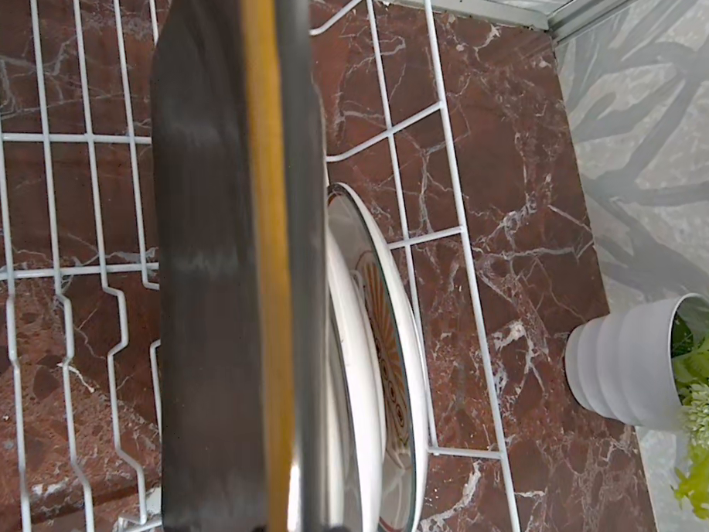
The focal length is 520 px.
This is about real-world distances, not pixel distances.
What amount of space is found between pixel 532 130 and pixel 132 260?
487 millimetres

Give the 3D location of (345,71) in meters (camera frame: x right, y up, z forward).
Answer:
(-0.010, 0.169, 0.483)

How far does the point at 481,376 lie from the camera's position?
0.525 metres

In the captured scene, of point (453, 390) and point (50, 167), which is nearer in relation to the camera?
point (50, 167)

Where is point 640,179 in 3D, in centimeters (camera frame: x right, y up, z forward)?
(36.0, 10.4, 70.1)

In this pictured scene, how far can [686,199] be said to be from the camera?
665 millimetres

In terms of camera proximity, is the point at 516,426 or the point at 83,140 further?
the point at 516,426

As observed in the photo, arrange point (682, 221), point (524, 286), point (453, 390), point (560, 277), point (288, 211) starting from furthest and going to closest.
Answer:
point (682, 221) > point (560, 277) > point (524, 286) > point (453, 390) > point (288, 211)

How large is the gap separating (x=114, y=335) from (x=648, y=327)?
476 millimetres

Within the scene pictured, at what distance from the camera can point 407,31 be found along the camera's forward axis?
0.540 metres

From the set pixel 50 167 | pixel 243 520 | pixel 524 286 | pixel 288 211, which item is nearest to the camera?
pixel 288 211

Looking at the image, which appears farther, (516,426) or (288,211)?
(516,426)

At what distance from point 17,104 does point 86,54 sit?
59 mm

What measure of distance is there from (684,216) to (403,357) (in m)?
0.582

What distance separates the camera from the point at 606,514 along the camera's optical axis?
0.602 metres

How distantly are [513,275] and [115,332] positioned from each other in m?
0.408

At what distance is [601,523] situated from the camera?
0.595m

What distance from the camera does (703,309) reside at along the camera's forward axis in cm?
54.4

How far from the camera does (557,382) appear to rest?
59.0 cm

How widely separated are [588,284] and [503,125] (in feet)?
0.678

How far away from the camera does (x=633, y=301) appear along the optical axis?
724mm

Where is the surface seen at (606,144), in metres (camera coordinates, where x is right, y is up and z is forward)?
(0.332, 0.152, 0.731)

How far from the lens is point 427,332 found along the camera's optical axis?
49.3cm
